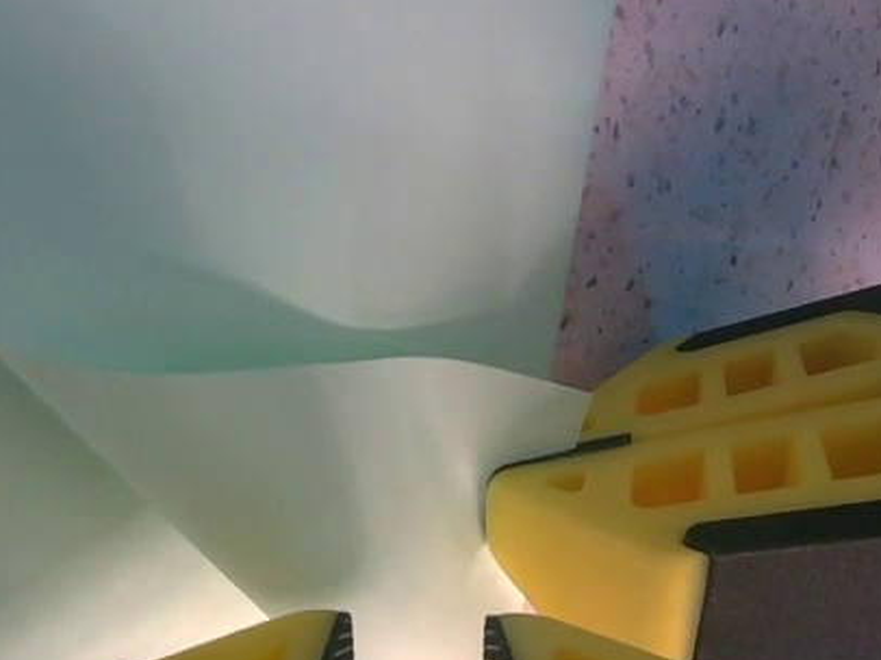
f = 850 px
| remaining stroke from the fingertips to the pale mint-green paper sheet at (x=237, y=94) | 3.7 centimetres. |
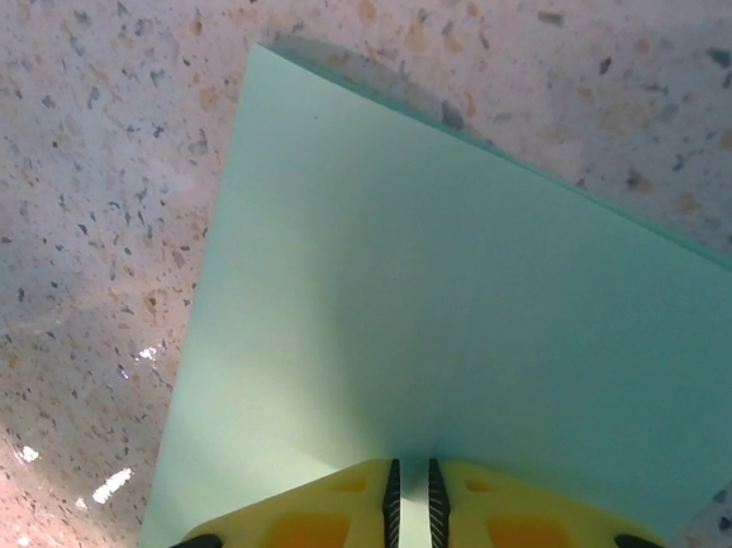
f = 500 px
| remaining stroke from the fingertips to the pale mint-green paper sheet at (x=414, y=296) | 0.7 centimetres. |
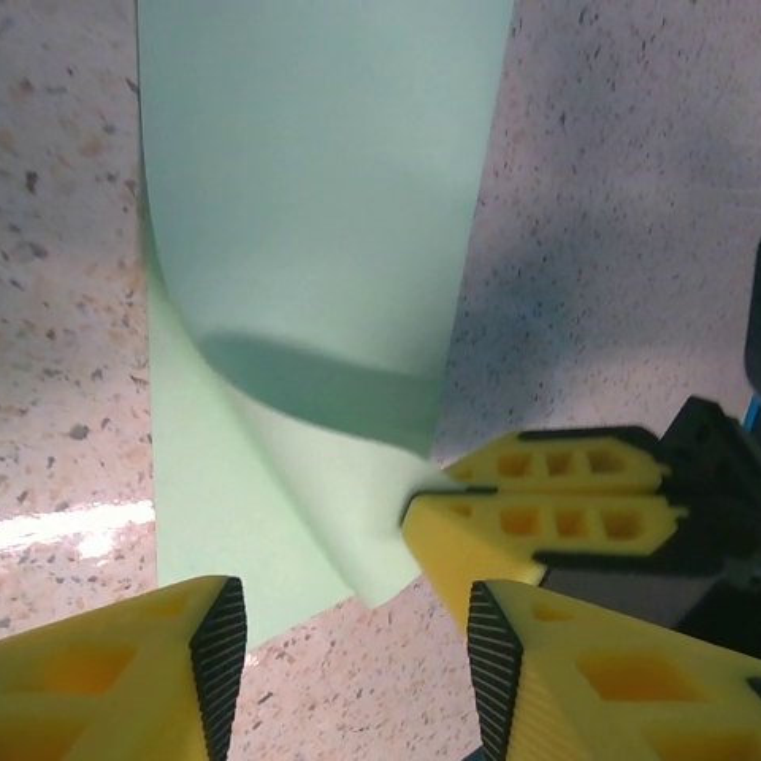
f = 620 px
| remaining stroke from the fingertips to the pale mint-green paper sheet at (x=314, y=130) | 8.5 centimetres. |
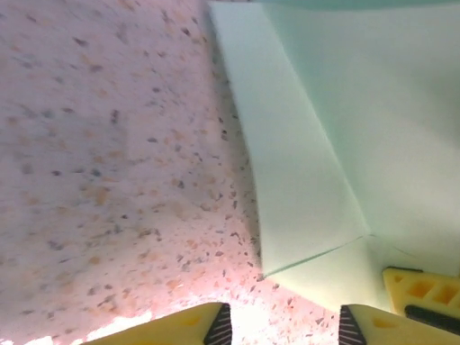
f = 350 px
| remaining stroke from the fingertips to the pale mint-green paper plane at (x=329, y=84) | 7.0 centimetres. |
